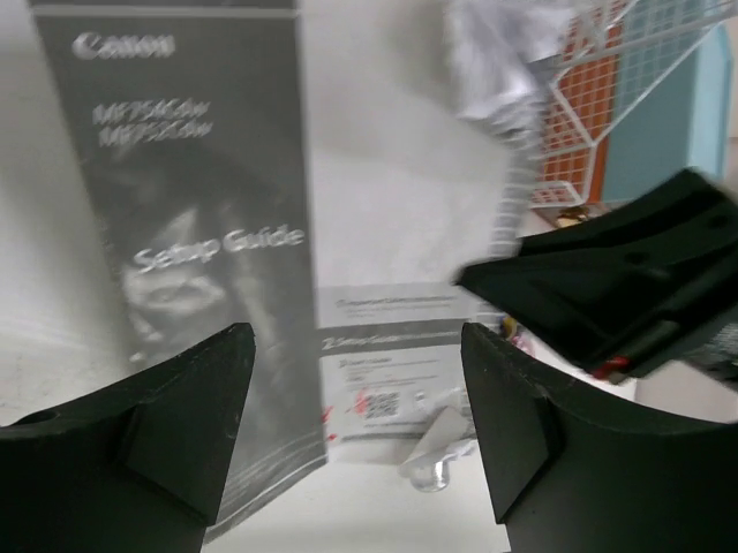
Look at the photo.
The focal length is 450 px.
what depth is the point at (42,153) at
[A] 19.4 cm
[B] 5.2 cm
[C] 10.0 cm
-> A
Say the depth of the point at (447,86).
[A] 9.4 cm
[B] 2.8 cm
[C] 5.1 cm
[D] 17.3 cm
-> D
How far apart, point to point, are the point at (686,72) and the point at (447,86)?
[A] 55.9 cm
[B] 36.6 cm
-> B
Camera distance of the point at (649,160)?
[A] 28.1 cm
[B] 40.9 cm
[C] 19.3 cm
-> B
